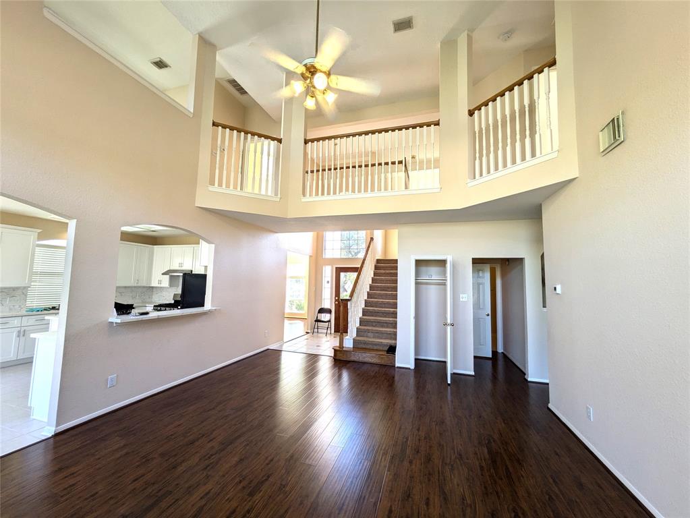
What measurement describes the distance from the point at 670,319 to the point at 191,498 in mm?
3304

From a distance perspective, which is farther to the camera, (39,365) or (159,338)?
(159,338)

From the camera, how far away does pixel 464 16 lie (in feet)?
12.7

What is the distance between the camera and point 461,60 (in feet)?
13.4

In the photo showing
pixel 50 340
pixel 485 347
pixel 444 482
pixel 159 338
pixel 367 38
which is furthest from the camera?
pixel 485 347

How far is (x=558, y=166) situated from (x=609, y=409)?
88.6 inches

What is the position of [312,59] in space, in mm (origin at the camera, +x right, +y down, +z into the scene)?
(-331, -2047, 2807)

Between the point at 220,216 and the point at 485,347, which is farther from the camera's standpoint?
the point at 485,347

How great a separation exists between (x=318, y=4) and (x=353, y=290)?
4.40 m

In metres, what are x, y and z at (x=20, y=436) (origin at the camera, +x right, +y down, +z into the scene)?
(-3.00, 1.64, 2.53)

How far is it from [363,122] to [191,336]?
218 inches

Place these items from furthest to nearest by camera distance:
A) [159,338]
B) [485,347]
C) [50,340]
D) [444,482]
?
[485,347], [159,338], [50,340], [444,482]

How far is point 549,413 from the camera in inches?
128

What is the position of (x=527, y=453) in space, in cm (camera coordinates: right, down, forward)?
(164, 175, 247)

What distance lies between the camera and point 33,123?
2400mm

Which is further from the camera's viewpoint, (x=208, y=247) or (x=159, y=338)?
(x=208, y=247)

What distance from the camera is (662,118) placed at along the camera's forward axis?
174 cm

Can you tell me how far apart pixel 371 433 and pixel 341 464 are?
0.58 meters

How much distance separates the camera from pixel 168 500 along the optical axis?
1.86 m

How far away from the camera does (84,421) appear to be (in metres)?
2.81

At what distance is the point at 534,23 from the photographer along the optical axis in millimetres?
4004

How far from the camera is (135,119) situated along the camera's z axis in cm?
327

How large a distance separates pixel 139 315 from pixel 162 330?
459 mm
